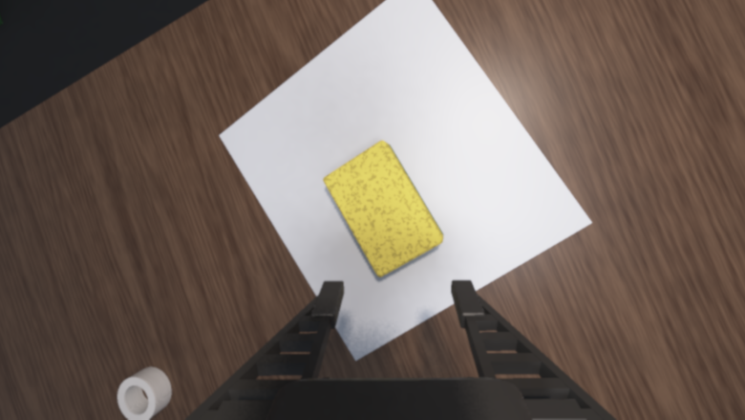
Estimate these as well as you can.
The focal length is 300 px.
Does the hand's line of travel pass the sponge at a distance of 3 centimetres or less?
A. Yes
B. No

A

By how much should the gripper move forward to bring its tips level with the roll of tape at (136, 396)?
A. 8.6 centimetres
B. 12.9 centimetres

B

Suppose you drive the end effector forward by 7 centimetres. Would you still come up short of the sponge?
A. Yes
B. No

A

